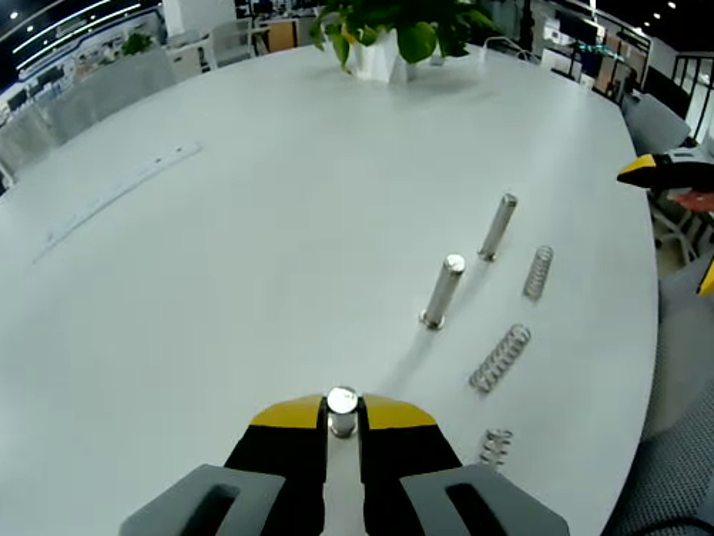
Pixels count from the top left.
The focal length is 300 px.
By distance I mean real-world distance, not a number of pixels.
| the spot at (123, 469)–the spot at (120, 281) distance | 0.162 metres |
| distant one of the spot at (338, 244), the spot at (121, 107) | the spot at (121, 107) |
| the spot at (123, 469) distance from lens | 0.111 metres |
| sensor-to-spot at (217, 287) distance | 0.206 metres |
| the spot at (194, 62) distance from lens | 1.897 metres |
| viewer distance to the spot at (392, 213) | 0.262 metres |
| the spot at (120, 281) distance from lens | 0.205 metres |
